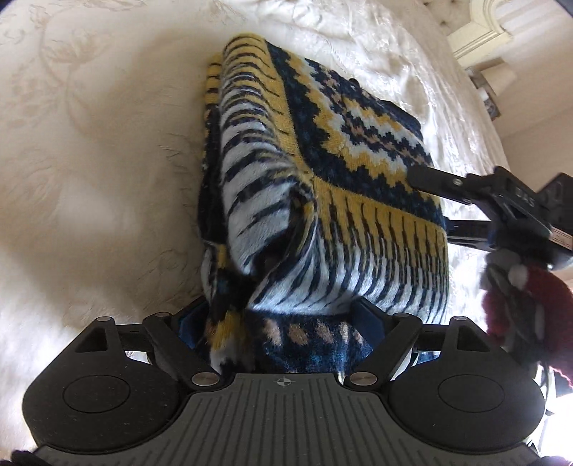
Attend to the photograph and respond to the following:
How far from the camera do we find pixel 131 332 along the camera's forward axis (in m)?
0.077

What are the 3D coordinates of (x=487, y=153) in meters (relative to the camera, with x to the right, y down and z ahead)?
(0.672, -0.285, 0.659)

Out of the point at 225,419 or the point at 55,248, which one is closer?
the point at 225,419

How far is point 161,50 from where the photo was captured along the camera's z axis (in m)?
0.120

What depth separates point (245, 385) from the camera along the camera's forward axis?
0.060 meters

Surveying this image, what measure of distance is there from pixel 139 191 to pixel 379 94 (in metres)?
0.276

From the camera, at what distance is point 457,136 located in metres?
0.461

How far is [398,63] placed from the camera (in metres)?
0.365

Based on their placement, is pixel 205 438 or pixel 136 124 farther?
pixel 136 124

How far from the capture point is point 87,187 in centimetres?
9.1

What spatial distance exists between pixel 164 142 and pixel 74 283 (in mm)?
76

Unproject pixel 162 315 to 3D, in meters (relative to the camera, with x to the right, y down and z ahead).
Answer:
(-0.046, 0.029, 0.092)

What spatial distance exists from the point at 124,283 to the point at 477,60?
2072mm

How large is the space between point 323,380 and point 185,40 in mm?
197

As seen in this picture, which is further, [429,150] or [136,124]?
[429,150]

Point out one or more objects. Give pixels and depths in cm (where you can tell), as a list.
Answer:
- sweater (322, 172)
- bed (90, 161): 9.3 cm

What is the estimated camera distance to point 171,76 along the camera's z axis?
12.1 cm

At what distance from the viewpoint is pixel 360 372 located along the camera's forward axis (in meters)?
0.065
